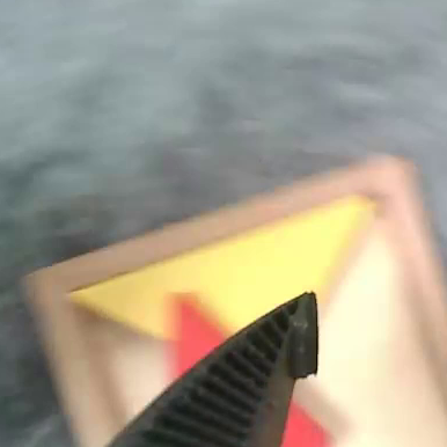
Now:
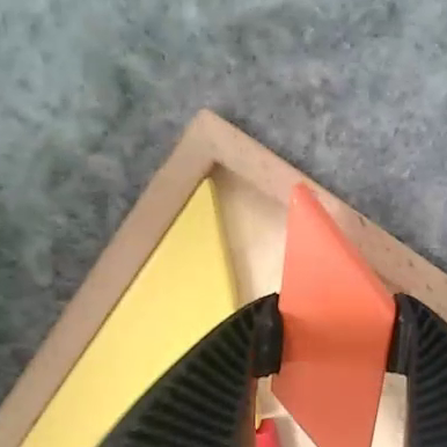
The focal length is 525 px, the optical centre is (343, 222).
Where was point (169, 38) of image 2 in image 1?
[250, 61]
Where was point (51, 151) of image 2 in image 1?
[152, 144]
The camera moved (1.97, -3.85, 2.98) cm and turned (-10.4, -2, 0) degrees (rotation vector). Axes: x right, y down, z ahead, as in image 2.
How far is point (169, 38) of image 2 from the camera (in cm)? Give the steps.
Same point in image 1: (250, 61)
Lens distortion: small
With the camera's turn undone = (250, 61) rotated by (10.4, 2, 0) degrees = (262, -49)
Parallax in x = 262 - 169 = 93 px
Pixels from centre = 262 - 343 = -81 px
Depth = (focal length * move right - pixels from centre * move ahead) / parallax = (525 * 1.97 - (-81) * 2.98) / 93 = (1034.25 - (-241.38)) / 93 = 1275.63 / 93 = 13.7 cm
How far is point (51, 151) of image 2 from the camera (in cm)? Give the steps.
Same point in image 1: (152, 144)
Lens distortion: small
With the camera's turn undone = (152, 144) rotated by (10.4, 2, 0) degrees = (165, 44)
Parallax in x = 165 - 51 = 114 px
Pixels from centre = 165 - 343 = -178 px
Depth = (focal length * move right - pixels from centre * move ahead) / parallax = (525 * 1.97 - (-178) * 2.98) / 114 = (1034.25 - (-530.44)) / 114 = 1564.69 / 114 = 13.7 cm
